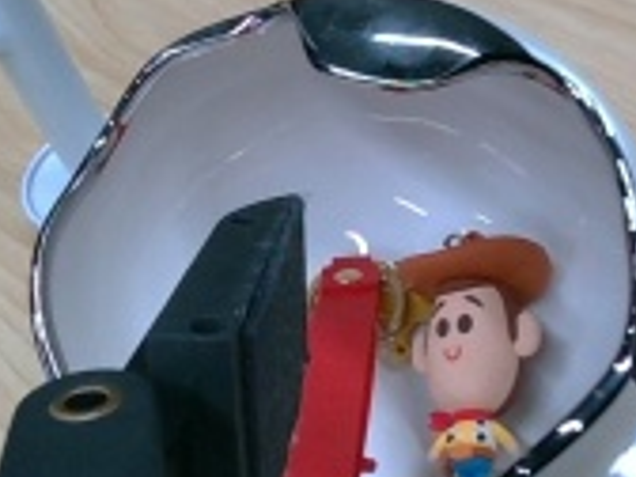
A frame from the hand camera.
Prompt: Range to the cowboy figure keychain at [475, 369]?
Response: 0.195 m.

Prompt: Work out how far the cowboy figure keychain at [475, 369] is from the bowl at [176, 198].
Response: 0.086 m.

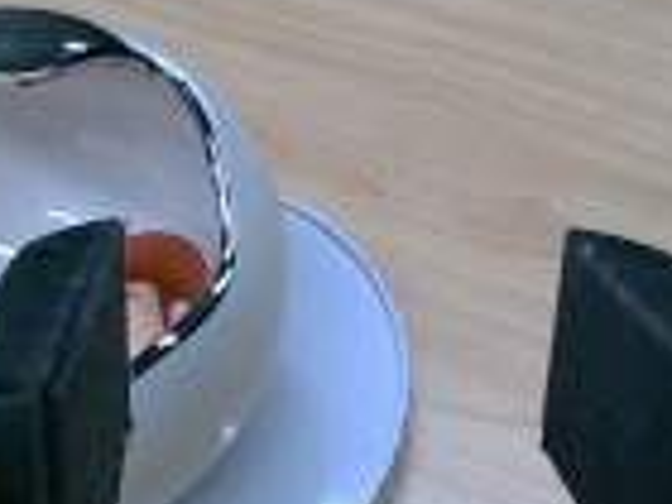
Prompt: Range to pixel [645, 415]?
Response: 0.088 m.

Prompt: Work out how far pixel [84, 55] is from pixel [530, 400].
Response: 0.156 m.

